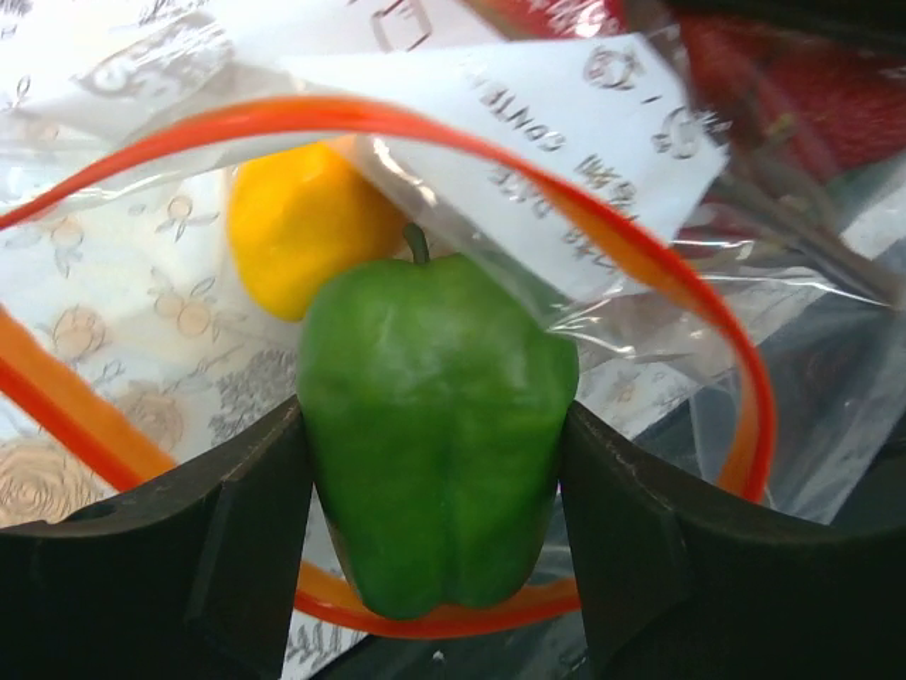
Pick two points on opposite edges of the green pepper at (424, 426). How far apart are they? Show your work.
Real size ≈ 6.1 cm
Opposite edges: (300, 401), (557, 453)
Size in the image = √((557 − 300)² + (453 − 401)²) = 262 px
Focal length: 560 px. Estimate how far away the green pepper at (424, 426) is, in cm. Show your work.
Distance = focal length × real size / size in the image = 560 × 6.1 / 262 = 13.0 cm
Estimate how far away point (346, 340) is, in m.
0.120
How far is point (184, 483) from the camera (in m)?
0.087
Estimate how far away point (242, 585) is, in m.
0.091
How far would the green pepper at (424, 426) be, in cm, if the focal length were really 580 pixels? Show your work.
Distance = focal length × real size / size in the image = 580 × 6.1 / 262 = 13.5 cm
